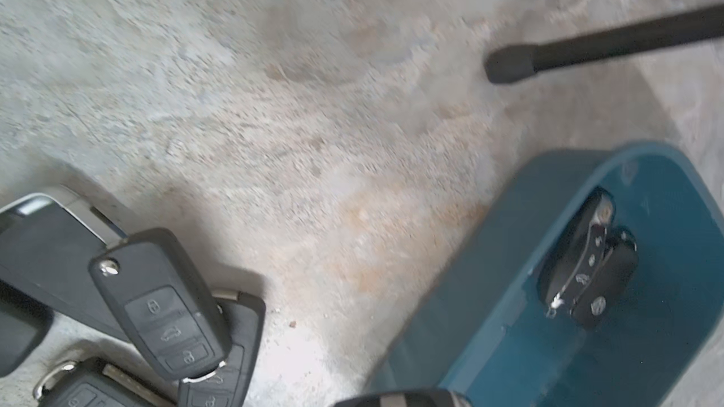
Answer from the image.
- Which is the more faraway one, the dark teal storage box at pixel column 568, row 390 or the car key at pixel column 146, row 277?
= dark teal storage box
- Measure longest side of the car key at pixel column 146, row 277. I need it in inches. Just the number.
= 2.6
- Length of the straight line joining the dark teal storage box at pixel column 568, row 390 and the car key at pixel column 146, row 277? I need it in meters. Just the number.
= 0.279
